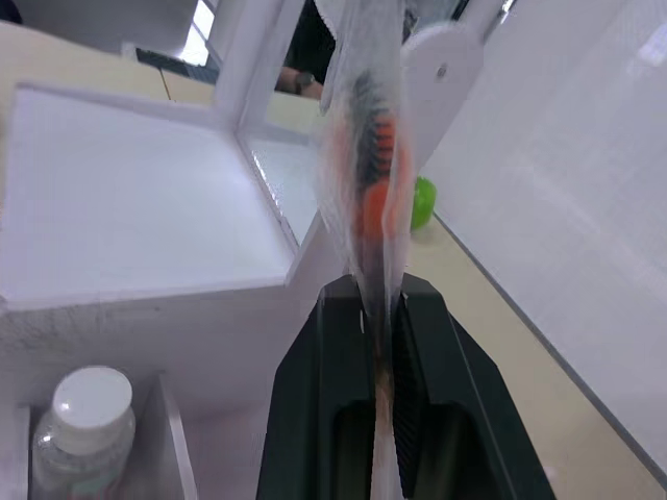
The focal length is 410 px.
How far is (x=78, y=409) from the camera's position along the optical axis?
13.9 centimetres

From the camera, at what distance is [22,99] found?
0.229 m

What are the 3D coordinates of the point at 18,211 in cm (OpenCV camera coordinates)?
(-13.2, -1.4, 17.0)

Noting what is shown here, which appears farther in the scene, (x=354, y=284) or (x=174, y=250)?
(x=174, y=250)

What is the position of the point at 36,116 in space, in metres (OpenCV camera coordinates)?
(-0.163, -0.071, 0.225)

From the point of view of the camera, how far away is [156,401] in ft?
0.621

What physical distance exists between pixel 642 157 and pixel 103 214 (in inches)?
24.47

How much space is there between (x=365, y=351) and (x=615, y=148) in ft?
2.092

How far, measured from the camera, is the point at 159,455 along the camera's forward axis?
179 millimetres

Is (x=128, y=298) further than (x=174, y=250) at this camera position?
No

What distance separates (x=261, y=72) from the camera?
0.272 m

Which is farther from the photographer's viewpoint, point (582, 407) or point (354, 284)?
point (582, 407)

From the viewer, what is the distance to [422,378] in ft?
0.203

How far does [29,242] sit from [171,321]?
0.209 feet

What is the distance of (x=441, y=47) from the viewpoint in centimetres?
13.7

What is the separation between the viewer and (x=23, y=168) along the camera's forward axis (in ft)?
0.629

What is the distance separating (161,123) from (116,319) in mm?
163
